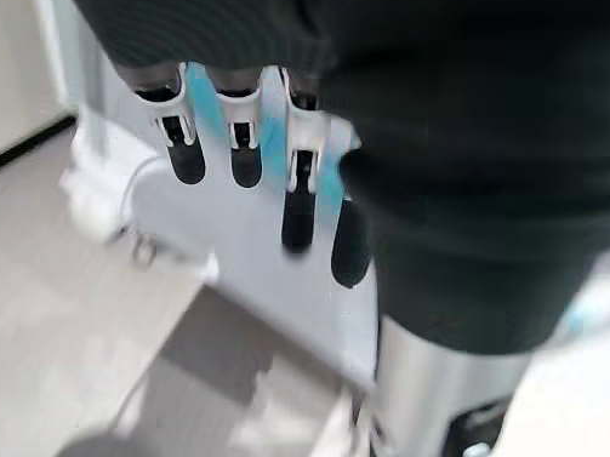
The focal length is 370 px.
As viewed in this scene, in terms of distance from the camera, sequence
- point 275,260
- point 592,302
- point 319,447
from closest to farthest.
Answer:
point 592,302
point 275,260
point 319,447

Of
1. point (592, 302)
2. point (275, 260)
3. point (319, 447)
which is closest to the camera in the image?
point (592, 302)

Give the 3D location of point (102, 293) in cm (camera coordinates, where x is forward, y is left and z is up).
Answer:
(56.7, 32.8, -10.4)

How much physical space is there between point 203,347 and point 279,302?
207 mm

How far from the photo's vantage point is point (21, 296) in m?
0.522

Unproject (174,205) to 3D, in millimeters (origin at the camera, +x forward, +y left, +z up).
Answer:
(431, 154, 27)

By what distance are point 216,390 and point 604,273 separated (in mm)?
487

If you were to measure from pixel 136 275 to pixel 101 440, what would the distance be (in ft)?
0.846

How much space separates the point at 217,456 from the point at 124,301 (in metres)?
0.284

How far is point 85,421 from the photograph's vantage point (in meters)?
0.461

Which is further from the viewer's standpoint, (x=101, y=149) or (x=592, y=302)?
(x=101, y=149)

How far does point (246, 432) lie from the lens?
0.529m

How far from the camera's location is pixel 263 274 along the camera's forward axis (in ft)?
1.413

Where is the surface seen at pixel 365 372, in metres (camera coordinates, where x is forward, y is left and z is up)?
(0.450, -0.075, -0.179)

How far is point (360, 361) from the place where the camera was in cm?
44.1

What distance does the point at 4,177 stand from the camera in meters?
0.603

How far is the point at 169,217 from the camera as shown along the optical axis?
450 mm

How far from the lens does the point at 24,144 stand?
659 millimetres

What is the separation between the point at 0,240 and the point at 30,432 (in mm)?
303

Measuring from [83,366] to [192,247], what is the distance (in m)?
0.257

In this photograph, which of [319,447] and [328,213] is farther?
[319,447]

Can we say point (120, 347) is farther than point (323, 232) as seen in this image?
Yes

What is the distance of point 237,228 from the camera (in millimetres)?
406
